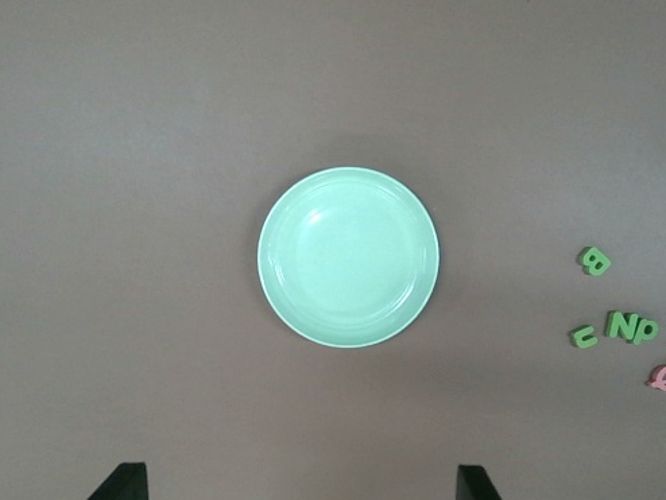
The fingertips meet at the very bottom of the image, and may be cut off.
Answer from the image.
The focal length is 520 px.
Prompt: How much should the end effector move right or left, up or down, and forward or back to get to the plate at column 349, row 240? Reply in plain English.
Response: Should be 3 centimetres to the right, 9 centimetres up and 44 centimetres forward.

